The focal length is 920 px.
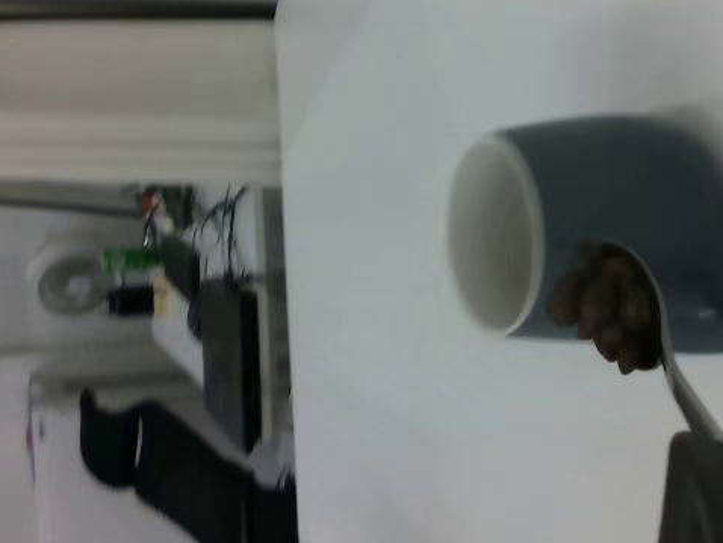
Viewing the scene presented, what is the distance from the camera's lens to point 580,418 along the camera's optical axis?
0.462 m

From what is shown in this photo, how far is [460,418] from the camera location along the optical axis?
595 millimetres

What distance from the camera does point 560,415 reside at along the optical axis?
479 mm

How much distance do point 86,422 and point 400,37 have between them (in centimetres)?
247.7

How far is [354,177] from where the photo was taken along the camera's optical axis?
0.759 metres

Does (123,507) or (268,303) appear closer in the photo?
(268,303)

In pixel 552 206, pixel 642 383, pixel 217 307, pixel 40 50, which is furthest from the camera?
pixel 217 307

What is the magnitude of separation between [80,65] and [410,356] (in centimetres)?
49.4

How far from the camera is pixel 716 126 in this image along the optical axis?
14.00 inches

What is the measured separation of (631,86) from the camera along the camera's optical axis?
40.4 cm

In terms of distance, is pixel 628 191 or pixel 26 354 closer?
pixel 628 191

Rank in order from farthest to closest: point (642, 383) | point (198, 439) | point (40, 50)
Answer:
1. point (198, 439)
2. point (40, 50)
3. point (642, 383)

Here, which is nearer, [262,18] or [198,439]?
[262,18]

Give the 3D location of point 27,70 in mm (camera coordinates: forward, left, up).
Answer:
(926, 328, 199)

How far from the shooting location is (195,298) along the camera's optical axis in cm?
193.3

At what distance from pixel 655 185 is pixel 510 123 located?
0.186m

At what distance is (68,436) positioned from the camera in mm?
3192

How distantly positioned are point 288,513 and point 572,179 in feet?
7.112

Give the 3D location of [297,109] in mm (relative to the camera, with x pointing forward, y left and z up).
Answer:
(907, 63, 160)

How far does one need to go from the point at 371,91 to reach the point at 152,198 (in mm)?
1956

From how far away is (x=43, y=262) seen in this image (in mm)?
3272

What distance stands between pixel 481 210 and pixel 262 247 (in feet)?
3.615

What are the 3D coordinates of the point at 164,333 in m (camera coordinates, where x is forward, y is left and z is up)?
(2.556, 0.539, -0.169)
